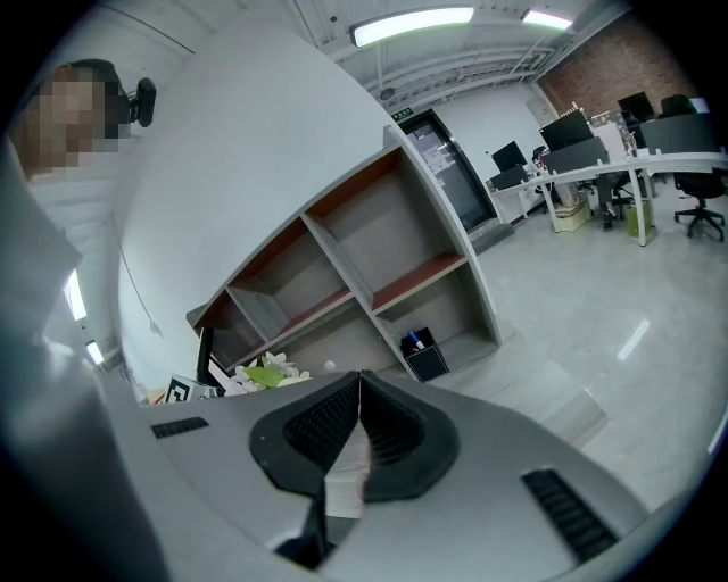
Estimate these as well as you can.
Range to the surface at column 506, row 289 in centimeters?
154.9 centimeters
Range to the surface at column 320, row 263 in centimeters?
51.1 centimeters
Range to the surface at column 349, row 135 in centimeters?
40.4 centimeters
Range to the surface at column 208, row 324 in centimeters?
51.8 centimeters
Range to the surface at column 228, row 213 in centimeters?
50.6 centimeters
